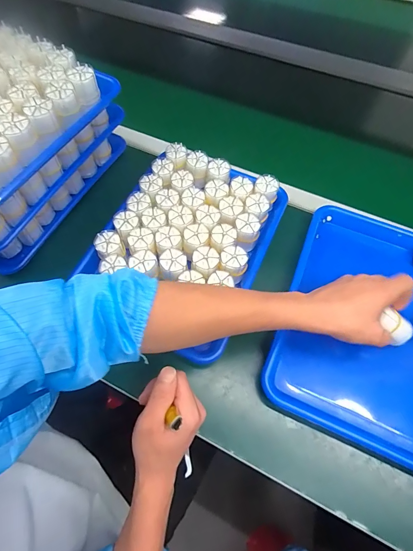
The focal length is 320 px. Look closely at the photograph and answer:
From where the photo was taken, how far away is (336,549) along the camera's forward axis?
558 millimetres

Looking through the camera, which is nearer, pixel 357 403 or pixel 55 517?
pixel 55 517

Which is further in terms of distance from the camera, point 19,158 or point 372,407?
point 372,407

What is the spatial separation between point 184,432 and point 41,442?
19.2 centimetres

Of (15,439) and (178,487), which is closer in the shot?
(15,439)

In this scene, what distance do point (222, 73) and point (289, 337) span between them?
969 mm

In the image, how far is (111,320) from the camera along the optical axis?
300 millimetres

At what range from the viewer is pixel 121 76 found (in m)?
0.770

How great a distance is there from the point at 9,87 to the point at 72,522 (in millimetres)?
532

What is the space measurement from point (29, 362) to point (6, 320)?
0.131 ft

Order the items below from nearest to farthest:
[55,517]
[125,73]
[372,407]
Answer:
1. [55,517]
2. [372,407]
3. [125,73]

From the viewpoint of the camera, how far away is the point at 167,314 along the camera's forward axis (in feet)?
1.053

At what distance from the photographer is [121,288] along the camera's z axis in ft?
0.995

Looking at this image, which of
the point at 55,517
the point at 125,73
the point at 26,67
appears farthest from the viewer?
the point at 125,73

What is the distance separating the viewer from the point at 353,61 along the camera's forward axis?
2.887ft

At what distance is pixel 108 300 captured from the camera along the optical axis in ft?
0.982

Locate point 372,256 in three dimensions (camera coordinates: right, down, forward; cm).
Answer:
(28.0, -3.6, 55.9)

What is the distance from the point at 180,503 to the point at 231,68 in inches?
45.59

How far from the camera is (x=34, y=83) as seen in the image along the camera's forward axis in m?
0.406

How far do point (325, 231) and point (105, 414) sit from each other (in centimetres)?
50.5

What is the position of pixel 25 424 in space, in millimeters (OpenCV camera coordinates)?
(-172, 140, 302)

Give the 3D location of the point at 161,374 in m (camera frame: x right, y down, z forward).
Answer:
(-0.052, 0.108, 0.360)

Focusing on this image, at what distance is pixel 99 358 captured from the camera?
304mm
